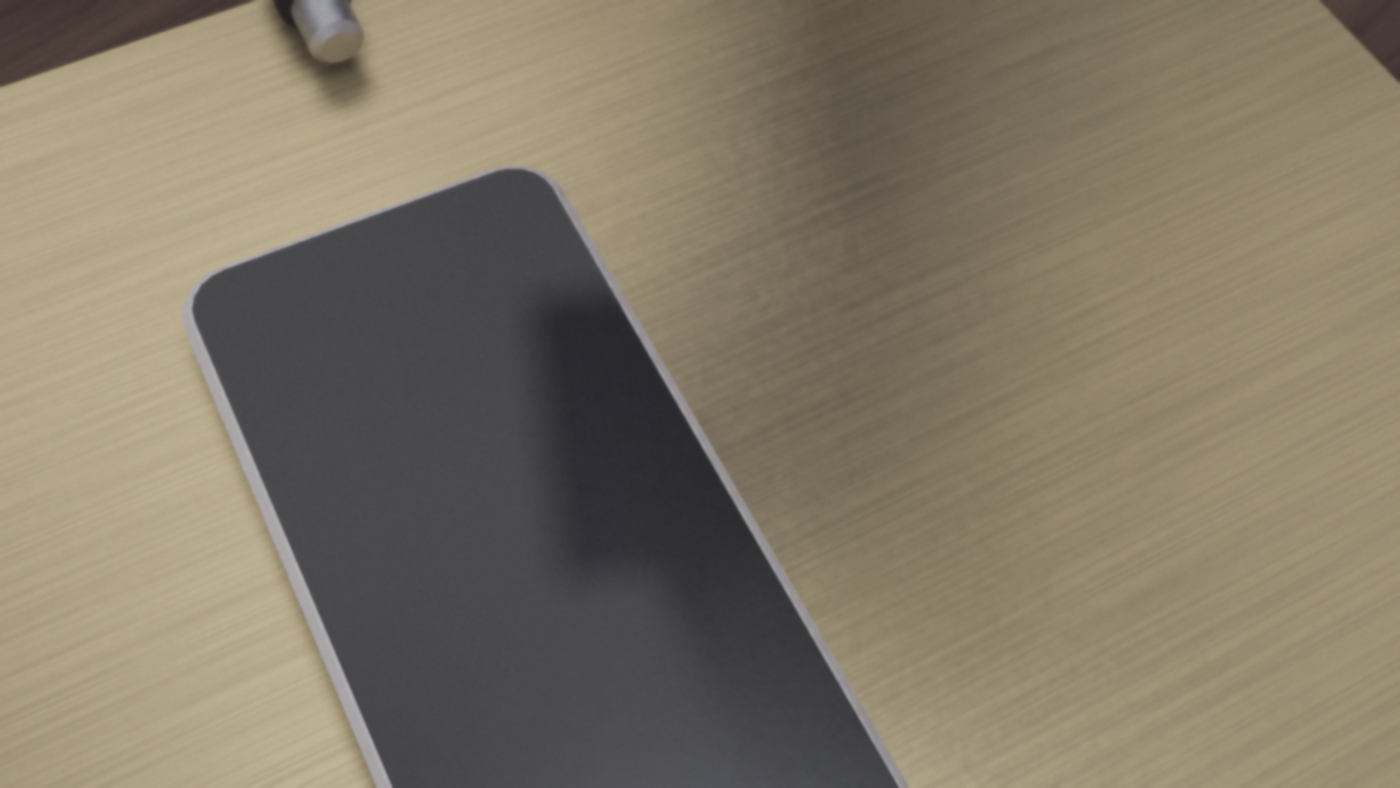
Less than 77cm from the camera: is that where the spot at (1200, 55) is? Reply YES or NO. YES
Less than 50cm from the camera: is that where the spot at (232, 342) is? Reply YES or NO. YES
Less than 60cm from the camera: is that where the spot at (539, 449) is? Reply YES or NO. YES
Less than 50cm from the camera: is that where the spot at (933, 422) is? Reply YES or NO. YES
